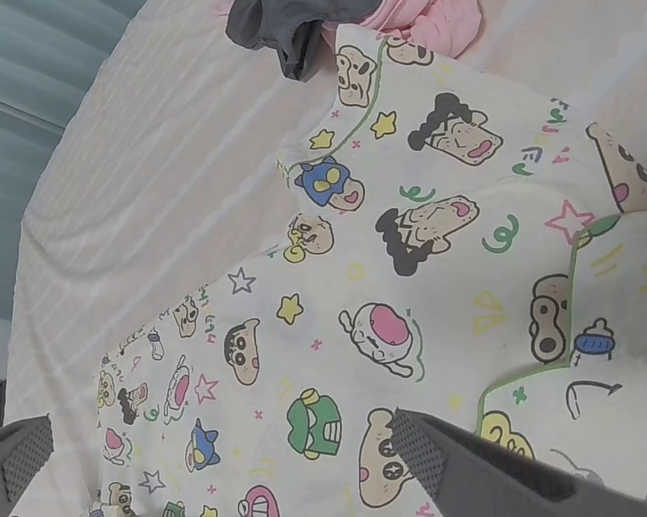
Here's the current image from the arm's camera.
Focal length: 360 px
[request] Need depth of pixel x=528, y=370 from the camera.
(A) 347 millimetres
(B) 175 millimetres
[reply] (B) 175 millimetres
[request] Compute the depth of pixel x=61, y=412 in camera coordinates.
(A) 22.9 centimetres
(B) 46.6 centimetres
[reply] (B) 46.6 centimetres
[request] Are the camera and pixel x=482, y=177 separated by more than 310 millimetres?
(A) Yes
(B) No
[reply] (B) No
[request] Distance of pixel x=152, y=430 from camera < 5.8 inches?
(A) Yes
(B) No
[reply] (B) No
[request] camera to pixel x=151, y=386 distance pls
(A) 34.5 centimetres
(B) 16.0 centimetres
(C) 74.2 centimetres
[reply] (A) 34.5 centimetres
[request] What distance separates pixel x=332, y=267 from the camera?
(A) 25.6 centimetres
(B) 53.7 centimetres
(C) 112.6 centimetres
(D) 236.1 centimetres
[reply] (A) 25.6 centimetres
